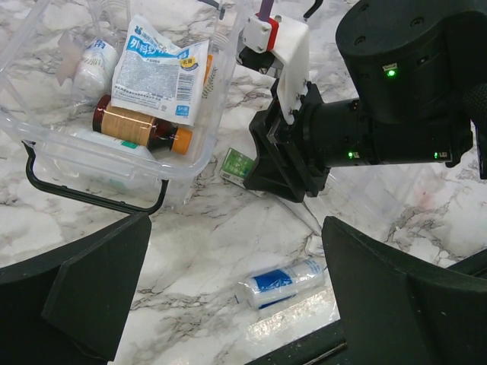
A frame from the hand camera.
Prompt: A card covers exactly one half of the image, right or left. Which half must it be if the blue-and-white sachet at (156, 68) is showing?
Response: right

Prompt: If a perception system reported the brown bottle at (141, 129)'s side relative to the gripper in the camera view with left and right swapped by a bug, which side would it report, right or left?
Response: right

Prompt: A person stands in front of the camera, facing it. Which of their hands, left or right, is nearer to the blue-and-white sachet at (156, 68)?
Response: right

